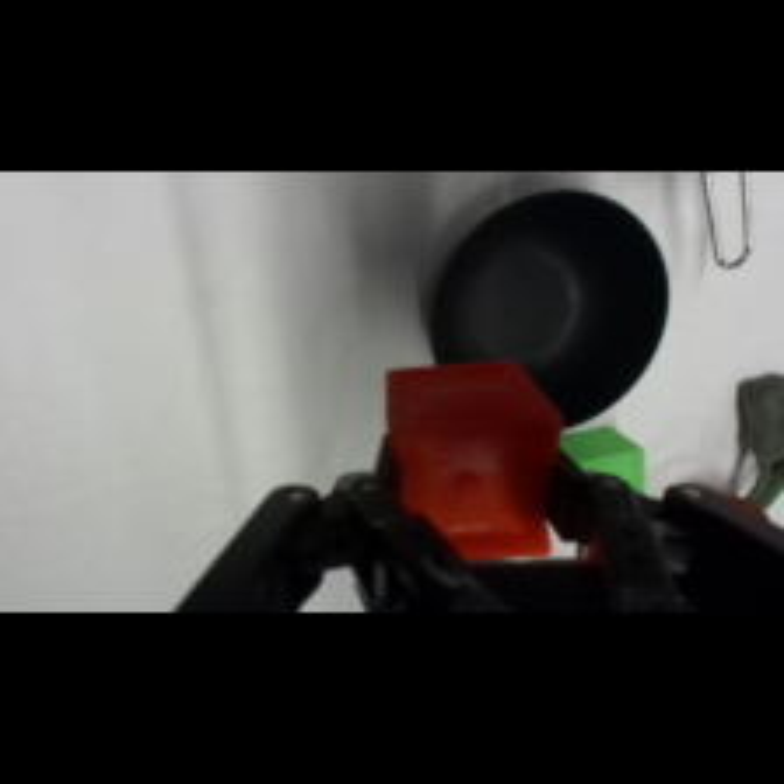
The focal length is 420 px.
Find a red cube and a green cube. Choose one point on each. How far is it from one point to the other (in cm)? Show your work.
Red cube: pixel (470, 463), depth ≈ 13.0 cm
Green cube: pixel (603, 456), depth ≈ 35.9 cm
Gap across the image ≈ 15.7 cm
Depth gap = 35.9 - 13.0 = 22.9 cm
Straight-line distance = sqrt(gap across the image^2 + depth gap^2) = sqrt(15.7^2 + 22.9^2) = 27.8 cm
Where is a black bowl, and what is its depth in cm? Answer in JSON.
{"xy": [551, 299], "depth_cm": 35.8}
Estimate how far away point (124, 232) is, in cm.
32.4
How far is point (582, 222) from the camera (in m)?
0.310
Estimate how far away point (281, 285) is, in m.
0.344
